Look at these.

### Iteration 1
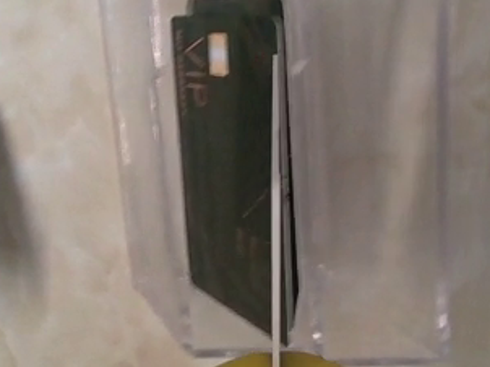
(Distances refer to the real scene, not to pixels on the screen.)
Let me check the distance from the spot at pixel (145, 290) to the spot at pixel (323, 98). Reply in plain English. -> The distance separating the spot at pixel (145, 290) and the spot at pixel (323, 98) is roughly 8.8 cm.

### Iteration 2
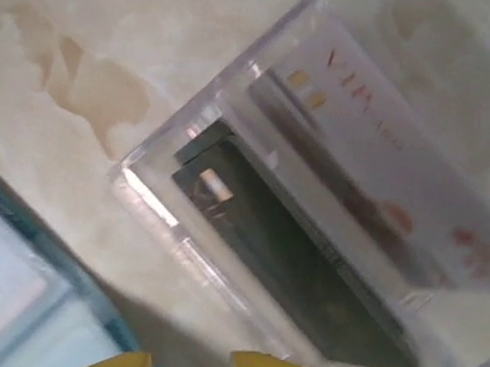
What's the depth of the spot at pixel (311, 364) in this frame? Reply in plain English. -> Along the camera's viewing axis, the spot at pixel (311, 364) is 21.0 cm out.
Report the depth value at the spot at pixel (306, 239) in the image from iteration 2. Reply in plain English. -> The camera's distance to the spot at pixel (306, 239) in the image from iteration 2 comes out to 15.1 cm.
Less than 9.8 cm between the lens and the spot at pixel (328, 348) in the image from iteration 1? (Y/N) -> N.

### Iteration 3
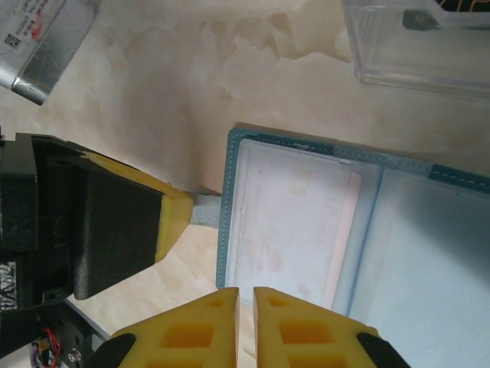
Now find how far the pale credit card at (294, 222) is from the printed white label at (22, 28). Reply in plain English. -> As the crow flies, the printed white label at (22, 28) to the pale credit card at (294, 222) is 12.9 cm.
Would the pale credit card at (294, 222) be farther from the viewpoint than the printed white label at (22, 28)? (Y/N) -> Y.
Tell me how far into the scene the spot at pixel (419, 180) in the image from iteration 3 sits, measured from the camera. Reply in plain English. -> From where the picture was taken, the spot at pixel (419, 180) in the image from iteration 3 is about 12.1 cm away.
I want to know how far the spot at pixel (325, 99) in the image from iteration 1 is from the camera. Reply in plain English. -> The estimated depth of the spot at pixel (325, 99) in the image from iteration 1 from the camera is 20.6 cm.
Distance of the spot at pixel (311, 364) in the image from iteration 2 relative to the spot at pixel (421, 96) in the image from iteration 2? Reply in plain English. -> Between the spot at pixel (421, 96) in the image from iteration 2 and the spot at pixel (311, 364) in the image from iteration 2, the distance is 10.4 cm.
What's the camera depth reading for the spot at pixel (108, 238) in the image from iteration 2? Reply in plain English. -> The spot at pixel (108, 238) in the image from iteration 2 appears at a camera distance of 20.0 cm.
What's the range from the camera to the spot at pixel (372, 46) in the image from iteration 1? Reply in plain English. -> The distance between the lens and the spot at pixel (372, 46) in the image from iteration 1 is 20.2 cm.
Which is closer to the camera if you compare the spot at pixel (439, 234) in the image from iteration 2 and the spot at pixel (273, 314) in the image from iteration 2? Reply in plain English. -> Of the spot at pixel (439, 234) in the image from iteration 2 and the spot at pixel (273, 314) in the image from iteration 2, the camera is closer to the spot at pixel (439, 234) in the image from iteration 2.
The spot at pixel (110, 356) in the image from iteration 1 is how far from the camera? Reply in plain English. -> The spot at pixel (110, 356) in the image from iteration 1 has a depth from the camera of 22.5 cm.
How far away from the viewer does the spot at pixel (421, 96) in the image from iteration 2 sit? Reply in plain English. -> Looking through the camera, the spot at pixel (421, 96) in the image from iteration 2 is about 19.9 cm away.
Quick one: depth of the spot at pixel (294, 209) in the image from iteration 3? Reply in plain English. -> From the lens, the spot at pixel (294, 209) in the image from iteration 3 is about 14.9 cm away.
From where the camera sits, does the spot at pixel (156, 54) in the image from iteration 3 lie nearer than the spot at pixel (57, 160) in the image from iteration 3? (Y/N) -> N.
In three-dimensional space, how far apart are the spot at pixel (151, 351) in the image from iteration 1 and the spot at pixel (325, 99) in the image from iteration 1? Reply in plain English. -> Measured in 3D, the distance from the spot at pixel (151, 351) in the image from iteration 1 to the spot at pixel (325, 99) in the image from iteration 1 is 10.5 cm.
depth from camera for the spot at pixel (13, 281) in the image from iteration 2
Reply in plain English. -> The image puts the spot at pixel (13, 281) in the image from iteration 2 at a depth of 19.1 cm.
